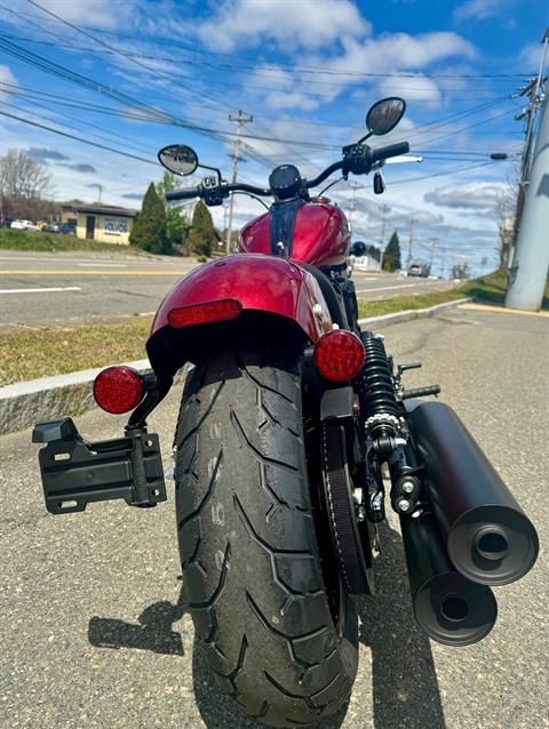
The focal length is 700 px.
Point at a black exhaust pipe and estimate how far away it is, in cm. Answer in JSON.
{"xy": [472, 499], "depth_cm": 88.4}
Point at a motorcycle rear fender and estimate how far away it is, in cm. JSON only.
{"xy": [254, 297], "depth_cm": 94.0}
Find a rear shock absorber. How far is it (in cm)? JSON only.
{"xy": [387, 425], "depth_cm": 112.5}
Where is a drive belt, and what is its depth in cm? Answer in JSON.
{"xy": [344, 513], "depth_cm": 96.9}
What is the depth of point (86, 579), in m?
1.266
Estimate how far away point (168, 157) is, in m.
1.750
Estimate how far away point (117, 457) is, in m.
0.961
